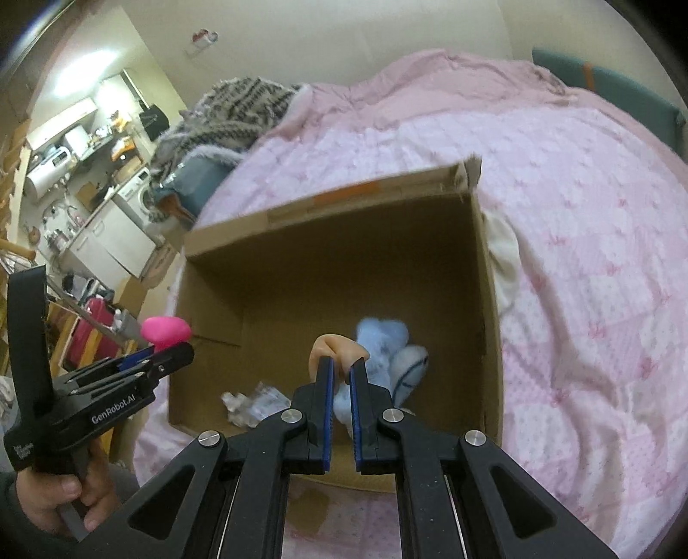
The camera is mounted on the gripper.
Prompt: Does the blue toy located at (x=383, y=344) or the white cloth located at (x=503, y=254) sit farther from the camera?
Response: The white cloth.

